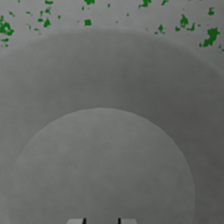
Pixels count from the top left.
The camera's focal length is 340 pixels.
depth reading for the spot at <63, 188>	171 mm.
depth of the spot at <196, 28>	170 mm.
spatial distance the spot at <63, 188> to the spot at <43, 106>	42 mm.
the spot at <89, 91> distance from viewpoint	164 mm.
depth reading for the spot at <68, 217>	172 mm.
